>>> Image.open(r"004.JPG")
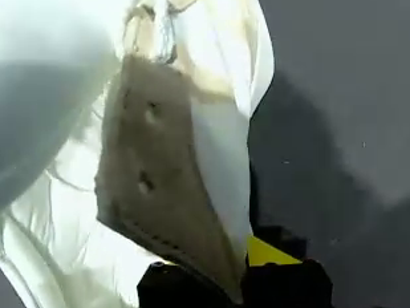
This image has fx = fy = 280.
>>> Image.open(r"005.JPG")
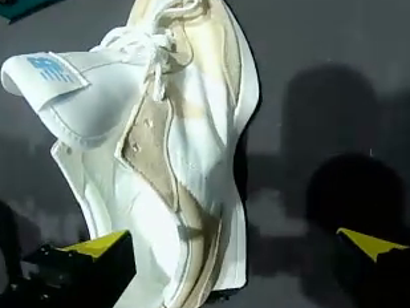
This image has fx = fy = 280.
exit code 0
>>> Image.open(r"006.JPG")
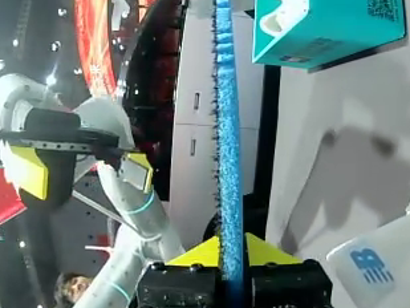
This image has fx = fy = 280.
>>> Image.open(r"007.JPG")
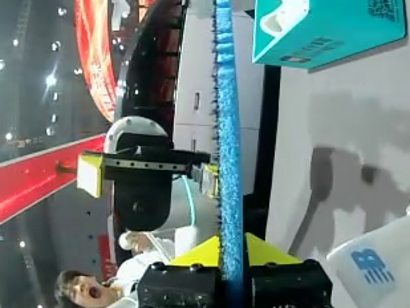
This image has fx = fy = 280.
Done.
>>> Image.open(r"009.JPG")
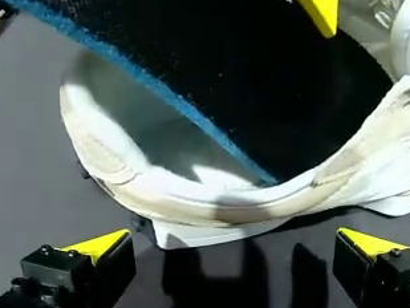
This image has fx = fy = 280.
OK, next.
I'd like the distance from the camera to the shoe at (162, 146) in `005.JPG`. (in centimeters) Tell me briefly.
The depth of the shoe at (162, 146) in `005.JPG` is 14.9 centimeters.
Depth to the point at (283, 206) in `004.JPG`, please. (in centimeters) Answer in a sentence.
The camera depth at the point at (283, 206) in `004.JPG` is 20.3 centimeters.
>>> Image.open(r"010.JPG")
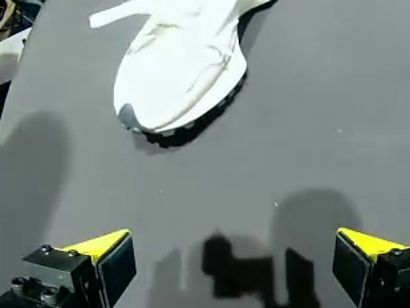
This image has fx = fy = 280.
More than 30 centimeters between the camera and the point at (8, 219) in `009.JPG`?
no
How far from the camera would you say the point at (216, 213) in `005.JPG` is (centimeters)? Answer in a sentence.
Along the camera's viewing axis, the point at (216, 213) in `005.JPG` is 17.8 centimeters out.
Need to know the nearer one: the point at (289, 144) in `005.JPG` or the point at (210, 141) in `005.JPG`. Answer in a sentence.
Of the point at (289, 144) in `005.JPG` and the point at (210, 141) in `005.JPG`, the shallower in depth is the point at (210, 141) in `005.JPG`.
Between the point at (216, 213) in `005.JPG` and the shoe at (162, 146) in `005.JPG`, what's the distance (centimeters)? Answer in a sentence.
Measured point to point, the point at (216, 213) in `005.JPG` and the shoe at (162, 146) in `005.JPG` are 5.9 centimeters apart.
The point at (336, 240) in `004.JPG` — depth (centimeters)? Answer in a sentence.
In camera coordinates, the point at (336, 240) in `004.JPG` has a depth of 19.8 centimeters.
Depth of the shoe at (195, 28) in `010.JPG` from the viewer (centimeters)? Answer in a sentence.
The shoe at (195, 28) in `010.JPG` appears at a camera distance of 21.9 centimeters.
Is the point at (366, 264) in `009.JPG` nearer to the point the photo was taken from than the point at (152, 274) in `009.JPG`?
yes
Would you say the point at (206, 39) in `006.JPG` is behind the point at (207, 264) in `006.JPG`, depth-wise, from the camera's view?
yes
